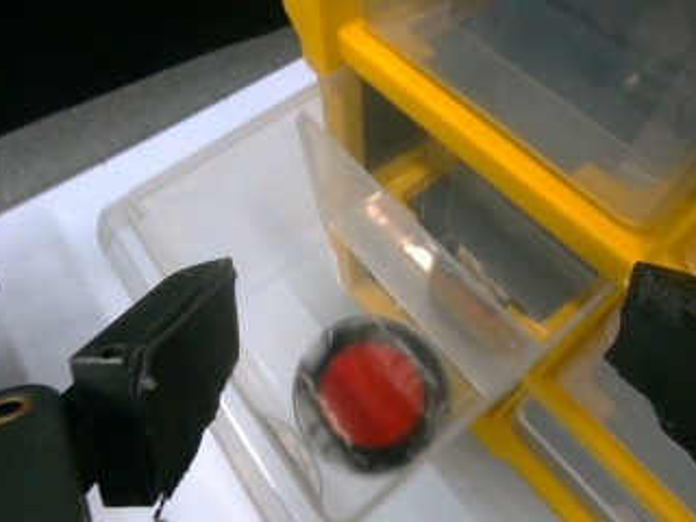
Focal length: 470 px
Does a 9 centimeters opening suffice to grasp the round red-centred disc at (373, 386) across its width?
yes
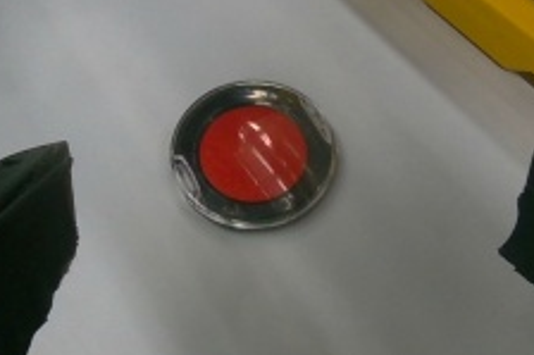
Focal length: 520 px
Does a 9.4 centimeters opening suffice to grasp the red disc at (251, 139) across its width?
yes
